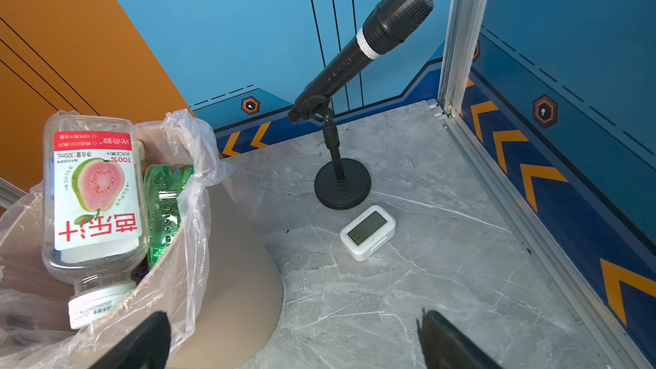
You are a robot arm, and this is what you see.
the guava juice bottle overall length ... 15 centimetres.
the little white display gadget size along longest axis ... 9 centimetres.
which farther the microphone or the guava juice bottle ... The microphone.
